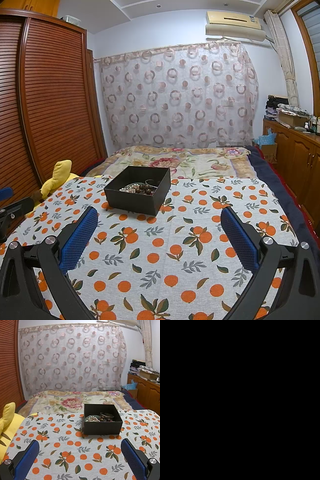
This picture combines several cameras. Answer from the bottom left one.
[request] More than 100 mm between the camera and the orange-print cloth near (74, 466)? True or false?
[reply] true
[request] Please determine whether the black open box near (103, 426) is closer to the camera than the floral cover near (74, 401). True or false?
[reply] true
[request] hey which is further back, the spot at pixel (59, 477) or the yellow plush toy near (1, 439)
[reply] I'd go with the yellow plush toy near (1, 439).
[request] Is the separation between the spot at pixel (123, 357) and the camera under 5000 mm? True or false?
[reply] true
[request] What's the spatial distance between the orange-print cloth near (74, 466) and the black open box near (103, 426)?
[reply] About 154 mm apart.
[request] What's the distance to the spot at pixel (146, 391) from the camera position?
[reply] 1586 mm.
